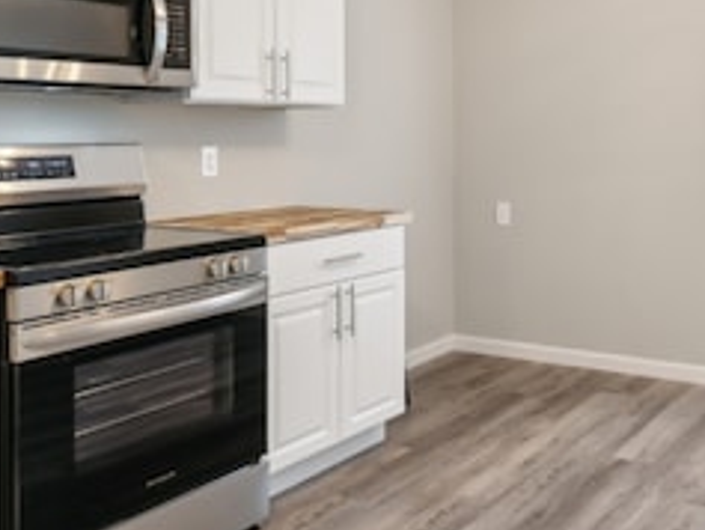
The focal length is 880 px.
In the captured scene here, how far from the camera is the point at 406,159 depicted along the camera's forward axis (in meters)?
4.77

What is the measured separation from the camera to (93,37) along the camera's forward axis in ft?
9.47

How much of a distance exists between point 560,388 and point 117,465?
236 centimetres

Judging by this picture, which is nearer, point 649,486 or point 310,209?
point 649,486

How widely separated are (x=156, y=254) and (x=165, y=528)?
778 mm

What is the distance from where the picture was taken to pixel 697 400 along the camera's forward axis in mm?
4032

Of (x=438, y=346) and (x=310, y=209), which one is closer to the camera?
(x=310, y=209)

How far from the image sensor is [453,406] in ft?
13.8

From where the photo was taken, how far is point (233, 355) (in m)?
3.01

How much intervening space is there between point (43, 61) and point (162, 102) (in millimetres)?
764

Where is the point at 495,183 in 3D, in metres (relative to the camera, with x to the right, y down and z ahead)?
(0.81, -0.46, 4.93)

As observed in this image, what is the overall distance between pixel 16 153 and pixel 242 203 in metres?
1.06

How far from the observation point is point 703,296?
4.21 m

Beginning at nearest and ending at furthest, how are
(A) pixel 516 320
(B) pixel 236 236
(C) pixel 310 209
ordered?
1. (B) pixel 236 236
2. (C) pixel 310 209
3. (A) pixel 516 320

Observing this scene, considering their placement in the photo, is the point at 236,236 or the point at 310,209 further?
the point at 310,209

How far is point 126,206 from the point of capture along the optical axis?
11.0 feet

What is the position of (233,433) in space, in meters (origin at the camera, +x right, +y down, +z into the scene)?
(-0.33, 0.51, 3.01)

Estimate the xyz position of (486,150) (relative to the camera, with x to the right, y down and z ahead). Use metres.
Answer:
(0.77, -0.65, 4.94)

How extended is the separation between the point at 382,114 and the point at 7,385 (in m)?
2.55

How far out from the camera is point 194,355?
2888 millimetres

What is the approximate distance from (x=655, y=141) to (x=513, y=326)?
1346mm

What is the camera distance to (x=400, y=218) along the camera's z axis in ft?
11.9

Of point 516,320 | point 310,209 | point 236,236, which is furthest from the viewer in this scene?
point 516,320
